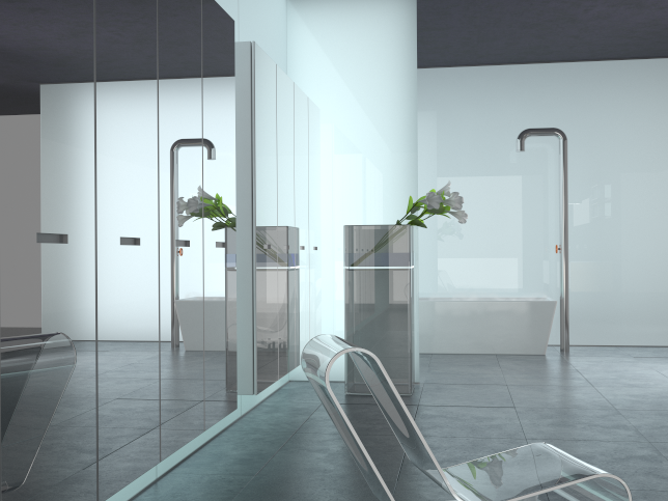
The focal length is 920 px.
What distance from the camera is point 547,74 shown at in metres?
12.4

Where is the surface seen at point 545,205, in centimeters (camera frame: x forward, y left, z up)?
(1241, -281, 59)

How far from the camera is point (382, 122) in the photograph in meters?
8.86

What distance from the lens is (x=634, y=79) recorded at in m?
12.3

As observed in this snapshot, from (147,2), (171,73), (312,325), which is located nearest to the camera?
(147,2)

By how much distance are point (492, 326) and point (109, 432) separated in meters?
8.49

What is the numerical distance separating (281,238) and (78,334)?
3585 millimetres

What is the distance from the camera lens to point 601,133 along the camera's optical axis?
40.4ft

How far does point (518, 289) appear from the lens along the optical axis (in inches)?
490

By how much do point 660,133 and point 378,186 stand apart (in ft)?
17.0

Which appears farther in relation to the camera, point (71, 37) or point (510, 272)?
point (510, 272)

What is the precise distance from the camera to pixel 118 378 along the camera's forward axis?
133 inches

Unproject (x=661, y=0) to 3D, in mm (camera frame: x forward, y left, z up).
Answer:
(9474, -3313, 2534)

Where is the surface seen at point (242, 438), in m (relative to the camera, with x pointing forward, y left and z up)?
(6.18, 0.62, -1.27)

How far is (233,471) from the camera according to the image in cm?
523

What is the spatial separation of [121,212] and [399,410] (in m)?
1.35

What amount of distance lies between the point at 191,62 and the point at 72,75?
141 centimetres

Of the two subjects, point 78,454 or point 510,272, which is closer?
point 78,454

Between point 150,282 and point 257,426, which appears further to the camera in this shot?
point 257,426

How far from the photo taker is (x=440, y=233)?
1259 centimetres

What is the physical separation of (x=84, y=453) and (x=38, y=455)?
1.14ft

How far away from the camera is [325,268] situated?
8920 millimetres

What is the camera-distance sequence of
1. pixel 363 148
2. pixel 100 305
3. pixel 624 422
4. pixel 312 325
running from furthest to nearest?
1. pixel 363 148
2. pixel 312 325
3. pixel 624 422
4. pixel 100 305
